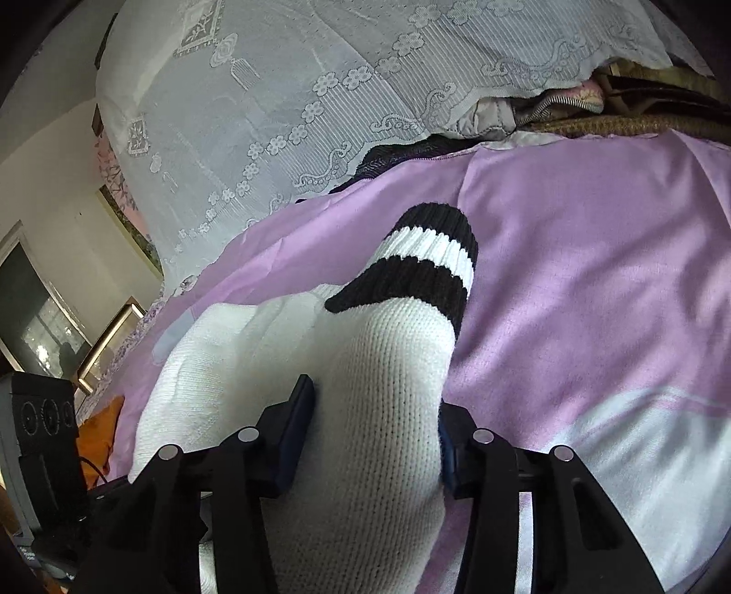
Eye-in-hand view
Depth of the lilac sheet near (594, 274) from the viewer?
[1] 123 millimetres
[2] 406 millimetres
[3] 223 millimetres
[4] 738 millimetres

[1] 123 millimetres

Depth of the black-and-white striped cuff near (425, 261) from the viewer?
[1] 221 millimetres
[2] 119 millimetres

[2] 119 millimetres

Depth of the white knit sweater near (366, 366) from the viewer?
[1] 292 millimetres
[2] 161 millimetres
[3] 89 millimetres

[3] 89 millimetres

